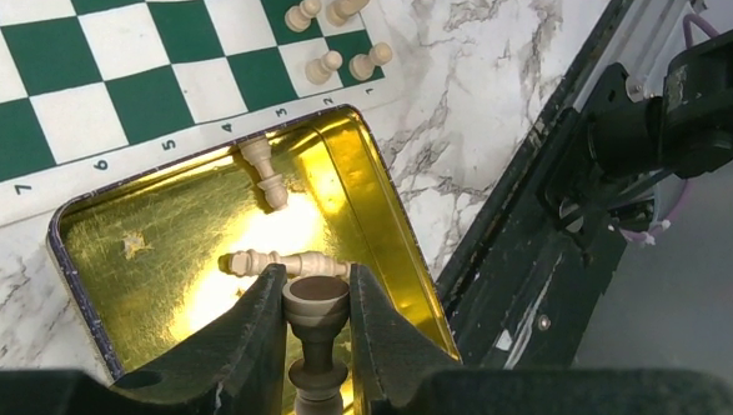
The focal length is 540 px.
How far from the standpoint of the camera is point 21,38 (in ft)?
0.86

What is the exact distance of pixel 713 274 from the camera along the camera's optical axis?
597mm

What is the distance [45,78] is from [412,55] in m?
0.25

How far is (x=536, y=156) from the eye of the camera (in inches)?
18.58

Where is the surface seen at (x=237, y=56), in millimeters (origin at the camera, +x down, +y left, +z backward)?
(-92, 79, -327)

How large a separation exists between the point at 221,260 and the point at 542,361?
0.27 metres

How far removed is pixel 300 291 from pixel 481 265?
12.12 inches

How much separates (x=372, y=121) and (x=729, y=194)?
502 mm

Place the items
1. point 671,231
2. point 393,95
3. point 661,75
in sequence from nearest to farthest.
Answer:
point 393,95
point 671,231
point 661,75

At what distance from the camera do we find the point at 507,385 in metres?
0.03

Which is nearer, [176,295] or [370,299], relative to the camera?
[370,299]

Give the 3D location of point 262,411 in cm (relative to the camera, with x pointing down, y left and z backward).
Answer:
(3.6, 1.8, -9.3)

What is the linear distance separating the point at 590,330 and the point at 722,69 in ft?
0.74

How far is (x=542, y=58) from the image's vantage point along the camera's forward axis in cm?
49.6

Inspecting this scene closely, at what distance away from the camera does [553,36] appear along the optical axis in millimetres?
511

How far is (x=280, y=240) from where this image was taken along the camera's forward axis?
321 millimetres

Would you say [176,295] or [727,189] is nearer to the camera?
[176,295]

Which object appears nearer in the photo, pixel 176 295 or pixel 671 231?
pixel 176 295

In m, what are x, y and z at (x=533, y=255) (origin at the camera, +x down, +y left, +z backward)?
(0.040, -0.137, -0.450)

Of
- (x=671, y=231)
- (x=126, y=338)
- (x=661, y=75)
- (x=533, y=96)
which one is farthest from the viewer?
(x=661, y=75)

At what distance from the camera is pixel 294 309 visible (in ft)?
0.41

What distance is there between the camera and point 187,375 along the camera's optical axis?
7.3cm

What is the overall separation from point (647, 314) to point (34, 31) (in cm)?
53.7
